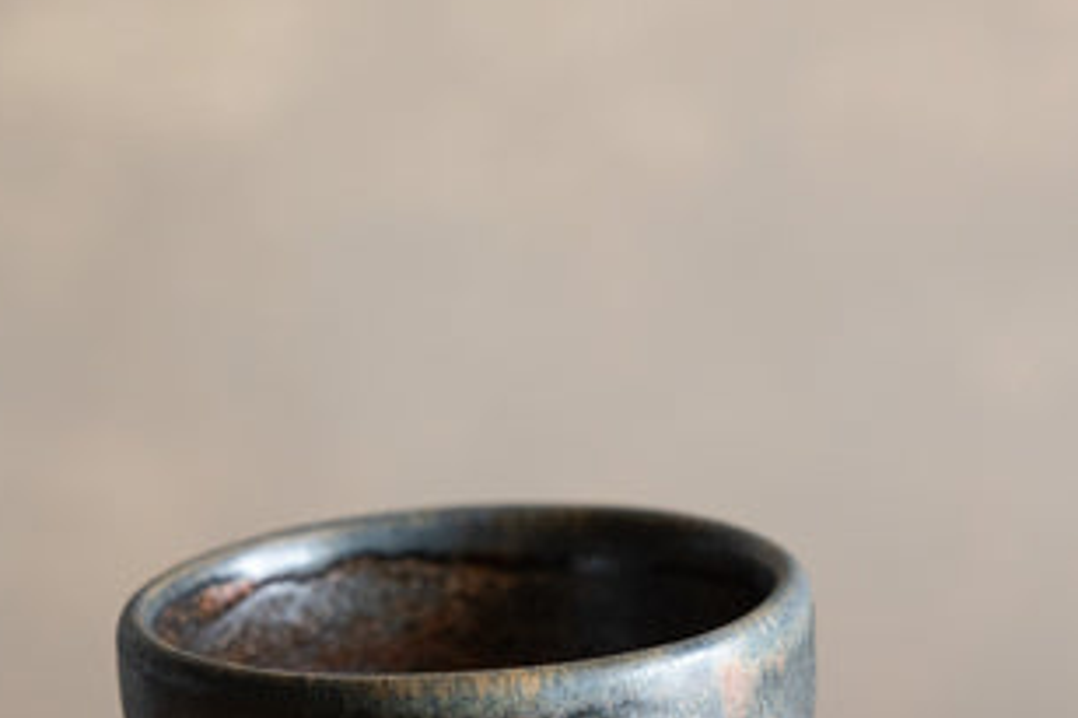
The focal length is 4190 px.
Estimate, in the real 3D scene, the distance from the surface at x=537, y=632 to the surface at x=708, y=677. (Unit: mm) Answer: Around 73 mm.
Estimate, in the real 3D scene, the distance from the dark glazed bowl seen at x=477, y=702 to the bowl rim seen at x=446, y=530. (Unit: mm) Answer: Around 85 mm.
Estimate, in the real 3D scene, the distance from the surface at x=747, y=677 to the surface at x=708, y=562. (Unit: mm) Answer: Around 47 mm.
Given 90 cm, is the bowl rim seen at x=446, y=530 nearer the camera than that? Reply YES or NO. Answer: YES
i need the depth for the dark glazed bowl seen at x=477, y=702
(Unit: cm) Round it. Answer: The camera is 52 cm from the dark glazed bowl seen at x=477, y=702.
